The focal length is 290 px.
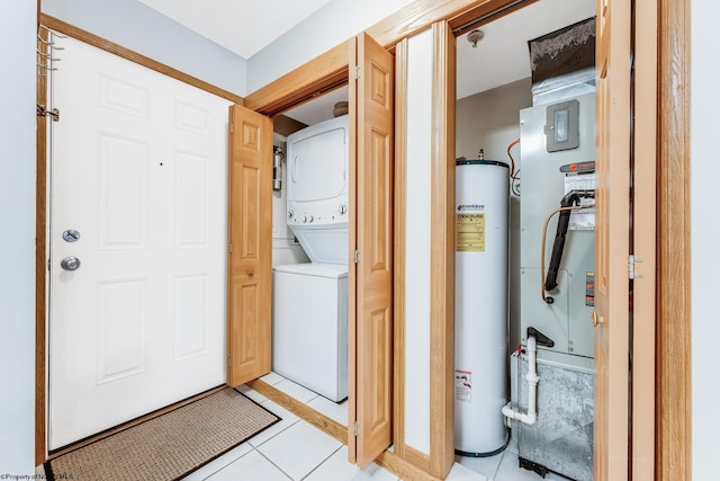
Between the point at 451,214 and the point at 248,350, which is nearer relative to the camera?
the point at 451,214

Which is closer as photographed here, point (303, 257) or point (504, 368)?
point (504, 368)

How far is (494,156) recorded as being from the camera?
2234 millimetres

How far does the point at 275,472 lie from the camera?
1379 mm

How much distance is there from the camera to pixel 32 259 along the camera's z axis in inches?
27.9

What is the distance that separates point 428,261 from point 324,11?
1.63 m

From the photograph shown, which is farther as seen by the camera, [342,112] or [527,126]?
[342,112]

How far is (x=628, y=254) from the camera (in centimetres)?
68

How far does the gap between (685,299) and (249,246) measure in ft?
7.03

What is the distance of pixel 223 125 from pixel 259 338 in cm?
161

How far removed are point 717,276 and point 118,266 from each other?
92.5 inches

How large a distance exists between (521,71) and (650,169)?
174cm

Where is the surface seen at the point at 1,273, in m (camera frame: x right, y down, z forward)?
(-0.80, 0.07, 0.65)

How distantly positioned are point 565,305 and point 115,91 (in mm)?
2652

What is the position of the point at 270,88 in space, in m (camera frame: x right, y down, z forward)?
(-0.64, -1.08, 2.06)

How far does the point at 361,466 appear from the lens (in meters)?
1.24

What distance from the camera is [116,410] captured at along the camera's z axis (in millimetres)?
1637

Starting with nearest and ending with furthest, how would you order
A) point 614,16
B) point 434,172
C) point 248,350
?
point 614,16, point 434,172, point 248,350

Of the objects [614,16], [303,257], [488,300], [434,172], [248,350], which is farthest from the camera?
[303,257]

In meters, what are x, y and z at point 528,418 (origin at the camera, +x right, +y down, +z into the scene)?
(0.82, 0.86, 1.41)

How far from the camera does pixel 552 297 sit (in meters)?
1.41

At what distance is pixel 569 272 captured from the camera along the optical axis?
1.38 m

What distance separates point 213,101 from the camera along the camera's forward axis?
6.84 ft
